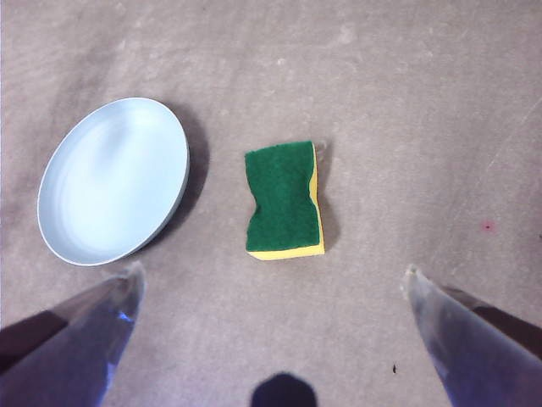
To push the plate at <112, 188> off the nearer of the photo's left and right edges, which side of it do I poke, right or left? Right
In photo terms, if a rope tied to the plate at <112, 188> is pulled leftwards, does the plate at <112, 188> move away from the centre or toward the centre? Away from the centre
